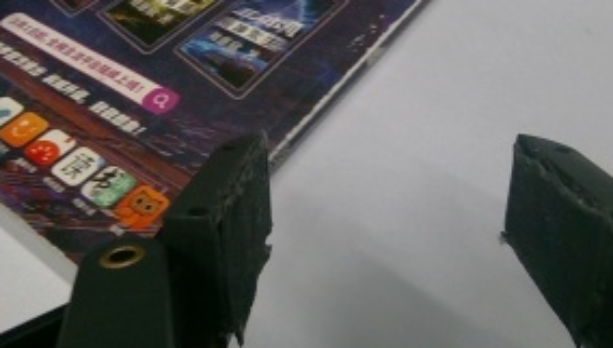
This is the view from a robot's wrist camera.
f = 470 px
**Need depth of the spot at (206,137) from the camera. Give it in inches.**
6.2 in

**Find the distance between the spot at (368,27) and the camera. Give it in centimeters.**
18.4 cm

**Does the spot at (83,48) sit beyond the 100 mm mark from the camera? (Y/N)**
Y

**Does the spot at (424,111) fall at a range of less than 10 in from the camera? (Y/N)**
Y

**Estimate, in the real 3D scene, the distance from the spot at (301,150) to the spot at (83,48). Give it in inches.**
4.0 in

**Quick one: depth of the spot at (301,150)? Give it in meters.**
0.158 m

